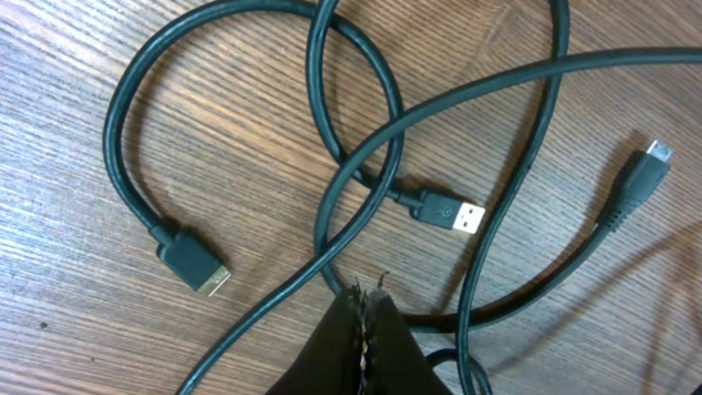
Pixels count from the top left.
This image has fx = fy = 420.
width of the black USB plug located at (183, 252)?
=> 14 millimetres
